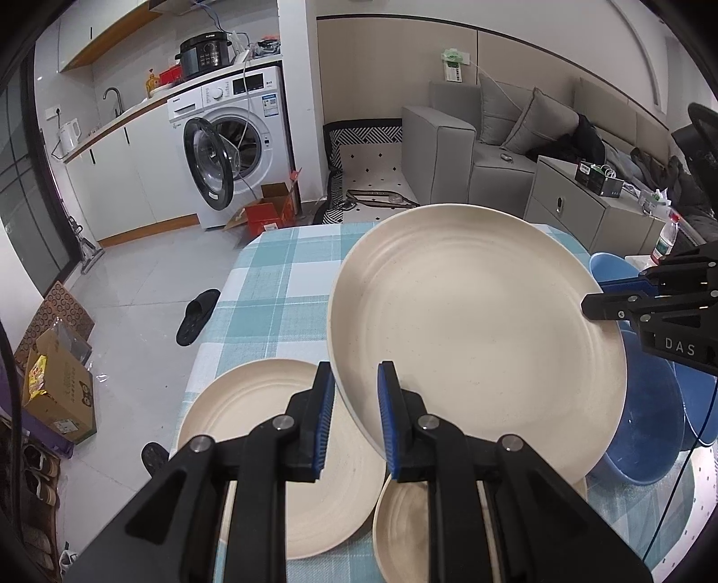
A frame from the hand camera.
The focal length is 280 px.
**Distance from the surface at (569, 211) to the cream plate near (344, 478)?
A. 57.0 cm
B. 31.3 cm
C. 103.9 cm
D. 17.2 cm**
C. 103.9 cm

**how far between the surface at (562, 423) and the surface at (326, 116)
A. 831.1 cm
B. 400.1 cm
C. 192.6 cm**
C. 192.6 cm

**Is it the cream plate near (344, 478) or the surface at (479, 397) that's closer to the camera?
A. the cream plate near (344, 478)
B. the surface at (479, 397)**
B. the surface at (479, 397)

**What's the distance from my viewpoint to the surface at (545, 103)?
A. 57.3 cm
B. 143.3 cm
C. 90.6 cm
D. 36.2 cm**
C. 90.6 cm

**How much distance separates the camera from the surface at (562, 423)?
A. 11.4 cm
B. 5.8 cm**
A. 11.4 cm

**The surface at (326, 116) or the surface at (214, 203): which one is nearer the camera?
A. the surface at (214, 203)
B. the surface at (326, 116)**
A. the surface at (214, 203)

